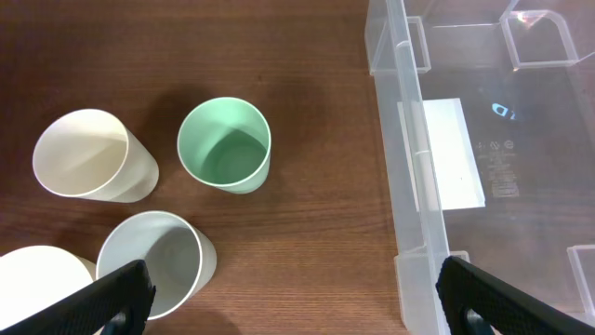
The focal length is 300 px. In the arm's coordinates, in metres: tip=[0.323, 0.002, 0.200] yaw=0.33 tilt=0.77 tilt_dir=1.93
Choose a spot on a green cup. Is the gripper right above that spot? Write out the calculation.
Green cup: pixel (224, 136)
Going straight down, the gripper lands at: (302, 269)
Gap right in the picture ≈ -0.081 m
Gap up in the picture ≈ 0.129 m
Picture right, in the arm's axes = (cos(yaw), sin(yaw)) = (cos(0.33), sin(0.33)) = (0.946, 0.324)
Picture up, in the arm's axes = (-sin(yaw), cos(yaw)) = (-0.324, 0.946)
Move = gap right × picture right + gap up × picture up = -0.081 × (0.946, 0.324) + 0.129 × (-0.324, 0.946) = (-0.118, 0.096) m
Target = tip + move = (0.323, 0.002) + (-0.118, 0.096) = (0.205, 0.098) m
Length of the move = √((-0.118)² + 0.096²) = 0.152 m
Lined up (within 0.02 m)? 0.152 ≥ 0.02, so no
